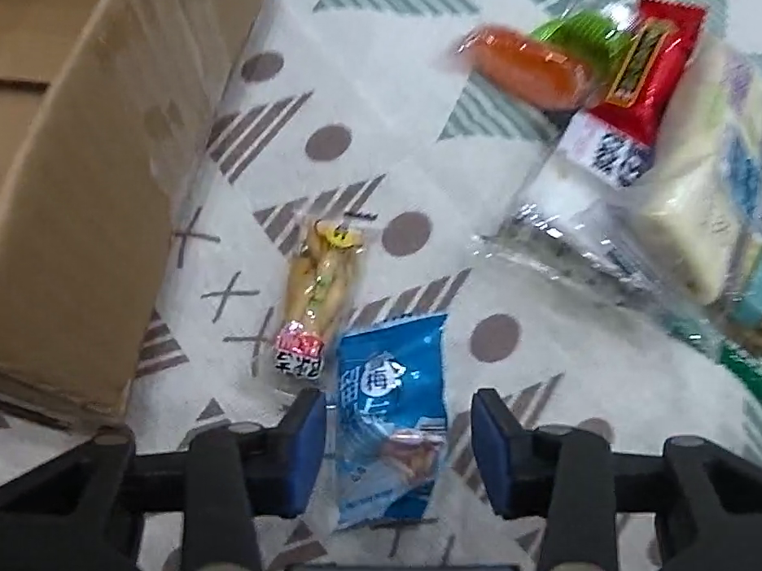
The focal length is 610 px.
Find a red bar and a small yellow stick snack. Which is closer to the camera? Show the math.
Red bar: at (650, 66), depth: about 22.0 cm
Small yellow stick snack: at (320, 298), depth: about 18.4 cm
Depths: 18.4 < 22.0
Closer: small yellow stick snack
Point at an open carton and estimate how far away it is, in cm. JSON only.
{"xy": [84, 58], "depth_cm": 11.4}
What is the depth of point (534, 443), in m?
0.10
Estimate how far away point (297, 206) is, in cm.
21.4
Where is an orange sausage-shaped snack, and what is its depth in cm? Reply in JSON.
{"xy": [523, 66], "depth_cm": 24.1}
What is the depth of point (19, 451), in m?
0.17
